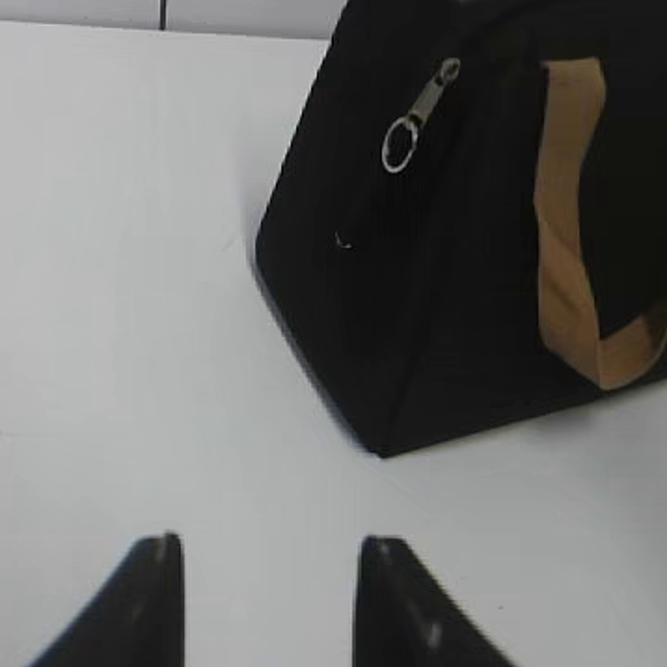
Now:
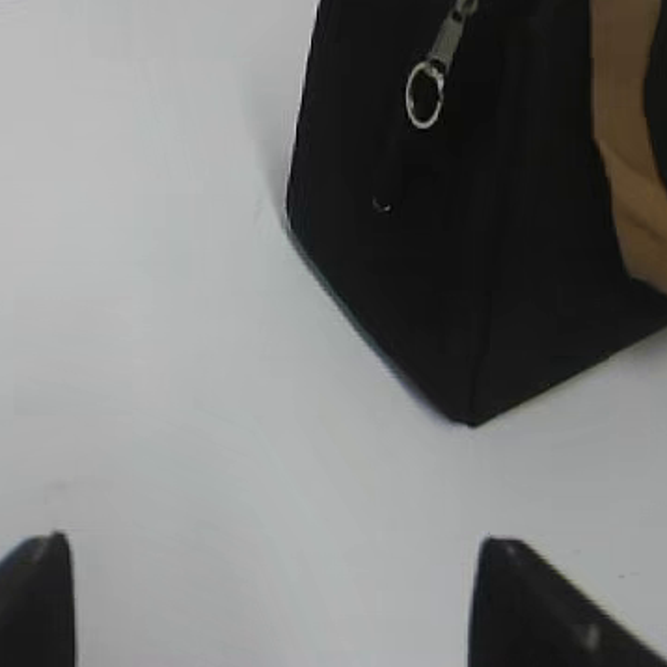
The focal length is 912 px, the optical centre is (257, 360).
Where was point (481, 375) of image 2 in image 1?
[403, 405]
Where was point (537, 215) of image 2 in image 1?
[477, 260]
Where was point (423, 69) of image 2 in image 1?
[403, 123]
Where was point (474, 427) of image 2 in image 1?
[385, 459]
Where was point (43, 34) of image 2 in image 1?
[65, 61]
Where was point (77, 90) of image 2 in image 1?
[85, 113]
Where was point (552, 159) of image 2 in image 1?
[497, 211]
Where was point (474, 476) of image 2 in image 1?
[378, 502]
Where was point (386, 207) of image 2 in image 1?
[350, 239]
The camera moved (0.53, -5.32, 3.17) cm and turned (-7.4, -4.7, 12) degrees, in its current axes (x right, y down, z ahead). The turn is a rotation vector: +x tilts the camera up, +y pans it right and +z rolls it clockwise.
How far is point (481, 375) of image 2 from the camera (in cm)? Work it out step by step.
Same point in image 1: (403, 405)
Lens distortion: small
Without the rotation = (403, 405) rotated by (7.4, 4.7, -12) degrees = (475, 248)
Shift in y = 248 − 375 = -127 px
Pixels from centre = 248 − 360 = -112 px
Depth = (focal length × move down − pixels from centre × move ahead) ÷ shift = (912 × (-5.32) − (-112) × 3.17) ÷ (-127) = (-4851.84 − (-355.04)) ÷ (-127) = -4496.8 ÷ (-127) = 35.4 cm
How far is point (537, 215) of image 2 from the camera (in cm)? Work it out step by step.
Same point in image 1: (477, 260)
Lens distortion: small
Without the rotation = (477, 260) rotated by (7.4, 4.7, -12) degrees = (525, 81)
Shift in y = 81 − 215 = -134 px
Pixels from centre = 81 − 360 = -279 px
Depth = (focal length × move down − pixels from centre × move ahead) ÷ shift = (912 × (-5.32) − (-279) × 3.17) ÷ (-134) = (-4851.84 − (-884.43)) ÷ (-134) = -3967.41 ÷ (-134) = 29.6 cm
